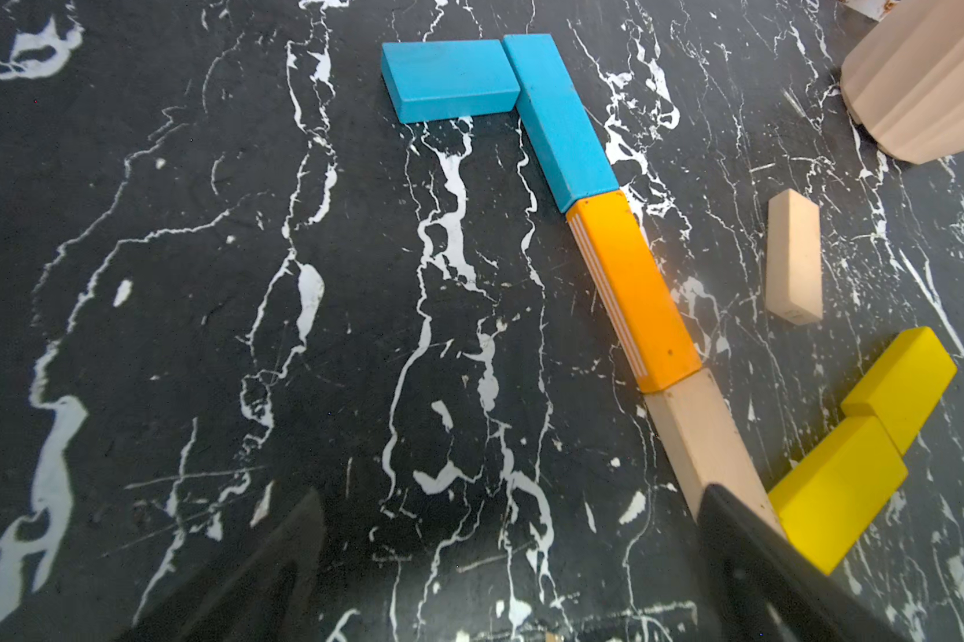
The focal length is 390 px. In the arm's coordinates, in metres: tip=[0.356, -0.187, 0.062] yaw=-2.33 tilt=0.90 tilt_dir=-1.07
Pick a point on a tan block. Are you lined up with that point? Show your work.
Tan block: at (795, 298)
Spot straight below the gripper: (461, 487)
Error right in the picture ≈ 0.173 m
Error up in the picture ≈ 0.080 m
Picture right, in the arm's axes = (cos(yaw), sin(yaw)) = (cos(-2.33), sin(-2.33)) = (-0.688, -0.725)
Picture up, in the arm's axes = (-sin(yaw), cos(yaw)) = (0.725, -0.688)
Move = error right × picture right + error up × picture up = 0.173 × (-0.688, -0.725) + 0.080 × (0.725, -0.688) = (-0.061, -0.180) m
New position = tip + move = (0.356, -0.187) + (-0.061, -0.180) = (0.295, -0.367) m
Distance to move = √((-0.061)² + (-0.180)²) = 0.190 m
Lined up (within 0.02 m)? 0.190 ≥ 0.02, so no
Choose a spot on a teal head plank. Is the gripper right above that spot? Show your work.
Teal head plank: at (551, 110)
Spot straight below the gripper: (461, 487)
Error right in the picture ≈ 0.035 m
Error up in the picture ≈ 0.157 m
Picture right, in the arm's axes = (cos(yaw), sin(yaw)) = (cos(-2.33), sin(-2.33)) = (-0.688, -0.725)
Picture up, in the arm's axes = (-sin(yaw), cos(yaw)) = (0.725, -0.688)
Move = error right × picture right + error up × picture up = 0.035 × (-0.688, -0.725) + 0.157 × (0.725, -0.688) = (0.090, -0.133) m
New position = tip + move = (0.356, -0.187) + (0.090, -0.133) = (0.446, -0.320) m
Distance to move = √(0.090² + (-0.133)²) = 0.161 m
Lined up (within 0.02 m)? 0.161 ≥ 0.02, so no
